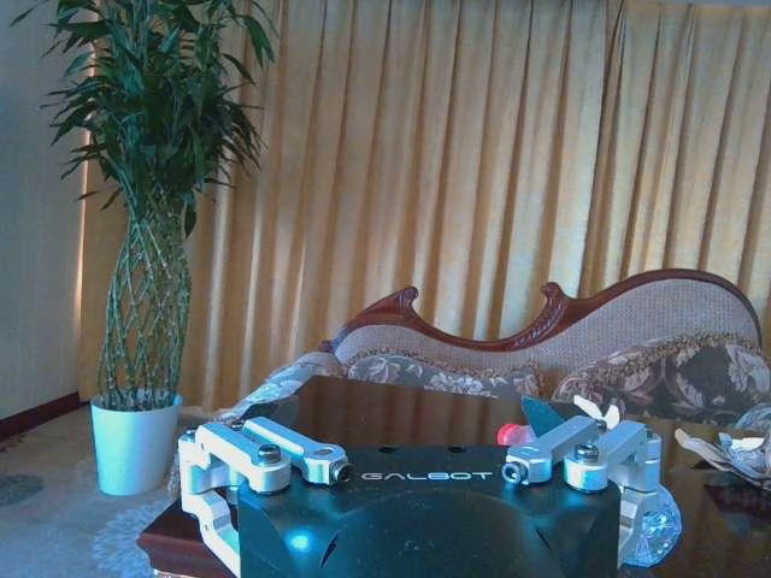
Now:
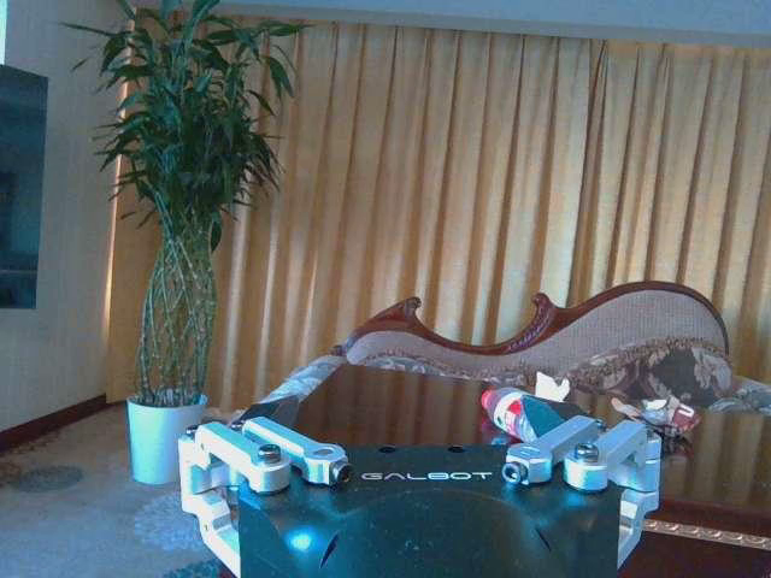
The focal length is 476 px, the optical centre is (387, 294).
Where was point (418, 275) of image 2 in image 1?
[415, 262]
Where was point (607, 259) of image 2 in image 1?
[623, 245]
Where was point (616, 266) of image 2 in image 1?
[632, 253]
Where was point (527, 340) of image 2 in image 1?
[536, 334]
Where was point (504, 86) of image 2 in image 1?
[510, 52]
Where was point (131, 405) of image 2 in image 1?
[95, 408]
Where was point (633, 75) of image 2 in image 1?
[653, 39]
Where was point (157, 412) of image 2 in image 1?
[123, 416]
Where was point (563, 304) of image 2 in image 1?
[574, 294]
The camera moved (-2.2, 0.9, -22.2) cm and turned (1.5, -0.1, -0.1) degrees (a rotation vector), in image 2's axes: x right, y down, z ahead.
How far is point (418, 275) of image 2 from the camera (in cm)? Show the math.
Match in image 1: (415, 262)
Lens distortion: small
With the camera's turn undone = (415, 262) rotated by (-1.5, 0.1, 0.1) degrees = (416, 275)
Disparity in x = 416 - 418 = -2 px, too small to triangulate
Depth by eye ~ 266.7 cm
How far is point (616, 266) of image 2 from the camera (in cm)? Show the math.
Match in image 1: (632, 253)
Lens distortion: small
With the camera's turn undone = (632, 253) rotated by (-1.5, 0.1, 0.1) degrees = (633, 266)
Disparity in x = 633 - 616 = 17 px
Pixels from centre = 633 - 387 = 246 px
Depth = (focal length * move right - pixels from centre * move ahead) / disparity = (476 * (-2.2) - 246 * (-22.2)) / 17 = (-1047.2 - (-5461.2)) / 17 = 4414 / 17 = 259.6 cm
